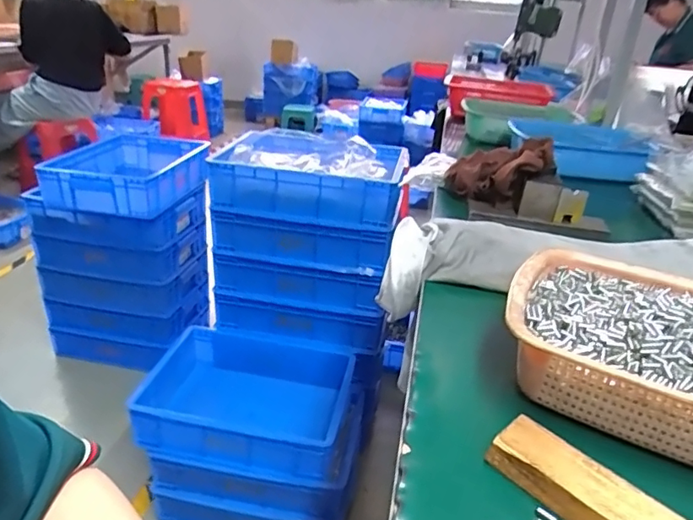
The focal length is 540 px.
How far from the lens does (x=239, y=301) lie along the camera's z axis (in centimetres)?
124.8

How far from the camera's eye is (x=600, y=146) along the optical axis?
1044 millimetres

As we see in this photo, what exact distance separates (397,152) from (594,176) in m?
0.437

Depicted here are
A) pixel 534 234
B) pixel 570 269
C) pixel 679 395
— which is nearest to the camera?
pixel 679 395

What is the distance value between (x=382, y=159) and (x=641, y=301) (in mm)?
897

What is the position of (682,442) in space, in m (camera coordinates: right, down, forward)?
(0.239, 0.130, 0.386)

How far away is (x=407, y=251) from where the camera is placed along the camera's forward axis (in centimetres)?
64.5

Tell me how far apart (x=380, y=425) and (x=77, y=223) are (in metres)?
0.980

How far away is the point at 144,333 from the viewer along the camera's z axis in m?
1.532

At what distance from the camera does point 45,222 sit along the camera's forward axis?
1430 mm

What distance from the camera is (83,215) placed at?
140.7cm

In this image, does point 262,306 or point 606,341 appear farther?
point 262,306

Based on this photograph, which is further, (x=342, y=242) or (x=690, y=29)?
(x=690, y=29)

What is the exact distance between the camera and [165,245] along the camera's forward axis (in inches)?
56.73

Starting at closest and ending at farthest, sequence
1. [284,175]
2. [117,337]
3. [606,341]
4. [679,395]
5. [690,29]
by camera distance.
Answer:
[679,395] → [606,341] → [284,175] → [117,337] → [690,29]

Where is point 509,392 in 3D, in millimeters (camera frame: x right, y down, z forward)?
(141, 114, 467)

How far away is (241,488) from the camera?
1.060m

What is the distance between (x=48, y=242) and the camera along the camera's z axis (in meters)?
1.450

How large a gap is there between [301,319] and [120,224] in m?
0.577

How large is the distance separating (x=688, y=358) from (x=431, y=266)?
0.916ft

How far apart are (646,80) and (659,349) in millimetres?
1496

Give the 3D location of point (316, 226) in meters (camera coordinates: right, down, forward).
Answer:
(-0.062, -0.070, 1.138)
